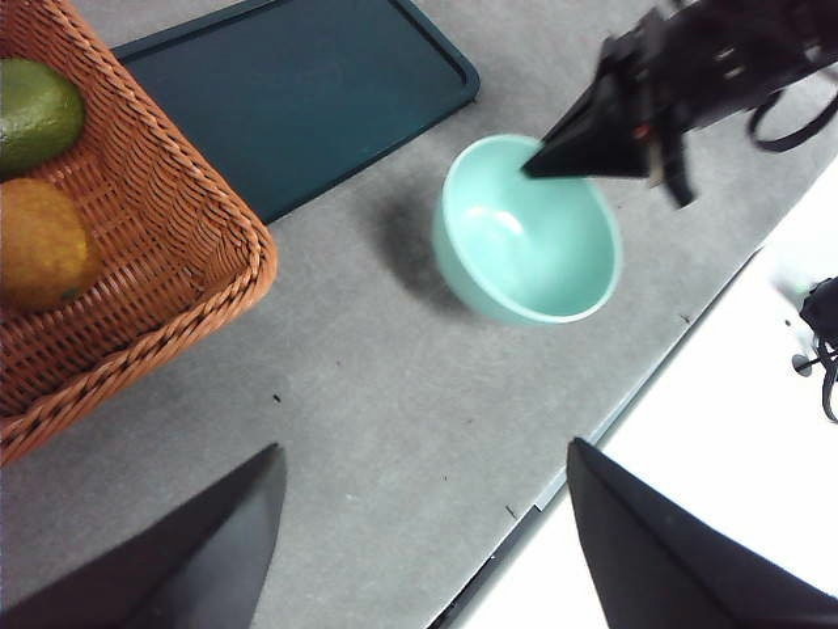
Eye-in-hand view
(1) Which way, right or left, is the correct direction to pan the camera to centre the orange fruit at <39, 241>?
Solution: left
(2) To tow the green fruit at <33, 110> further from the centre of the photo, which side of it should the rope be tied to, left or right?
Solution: left
